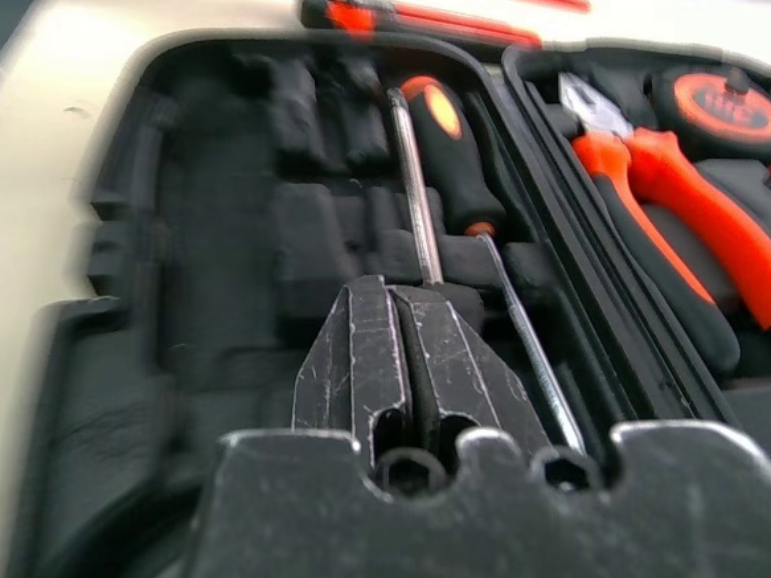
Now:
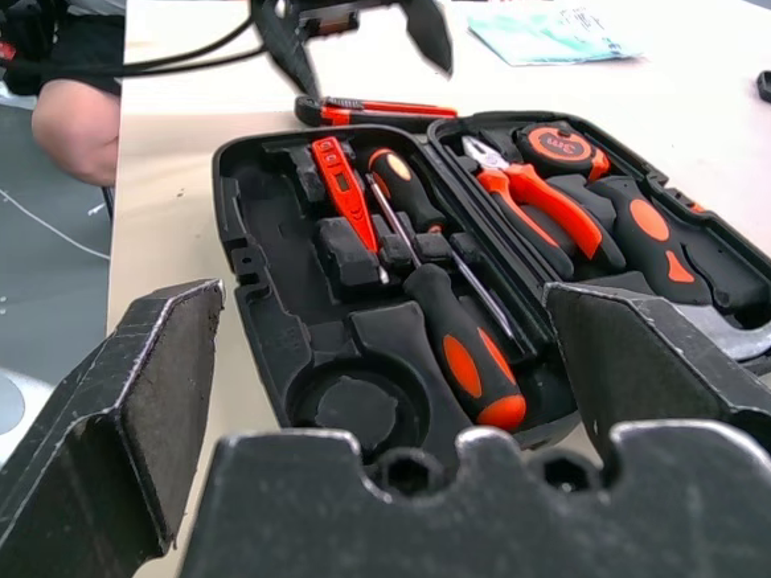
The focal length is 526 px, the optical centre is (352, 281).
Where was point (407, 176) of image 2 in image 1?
[455, 128]
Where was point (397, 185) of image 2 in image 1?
[434, 141]
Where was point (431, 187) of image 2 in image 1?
[492, 152]
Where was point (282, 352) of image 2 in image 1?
[99, 461]
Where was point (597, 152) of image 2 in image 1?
out of view
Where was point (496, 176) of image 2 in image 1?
[608, 147]
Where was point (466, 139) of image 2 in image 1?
[565, 78]
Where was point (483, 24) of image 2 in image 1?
out of view
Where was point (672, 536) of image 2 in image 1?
on the gripper
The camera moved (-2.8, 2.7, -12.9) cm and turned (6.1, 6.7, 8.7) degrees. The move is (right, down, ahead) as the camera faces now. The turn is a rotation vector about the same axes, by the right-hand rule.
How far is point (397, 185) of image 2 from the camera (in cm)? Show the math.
Match in image 1: (434, 141)
Lens distortion: small
Without the rotation = (434, 141) rotated by (-6.1, -6.7, -8.7) degrees = (354, 195)
Disparity in x = 354 - 397 = -43 px
Pixels from centre = 354 - 352 = 2 px
Depth = (focal length · move right - pixels from centre · move ahead) / disparity = (526 · (-2.8) - 2 · (-12.9)) / (-43) = (-1472.8 - (-25.8)) / (-43) = -1447 / (-43) = 33.7 cm
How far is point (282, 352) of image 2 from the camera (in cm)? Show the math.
Match in image 1: (99, 461)
Lens distortion: small
Without the rotation = (99, 461) rotated by (-6.1, -6.7, -8.7) degrees = (43, 587)
Disparity in x = 43 - 282 = -239 px
Pixels from centre = 43 - 352 = -309 px
Depth = (focal length · move right - pixels from centre · move ahead) / disparity = (526 · (-2.8) - (-309) · (-12.9)) / (-239) = (-1472.8 - 3986.1) / (-239) = -5458.9 / (-239) = 22.8 cm
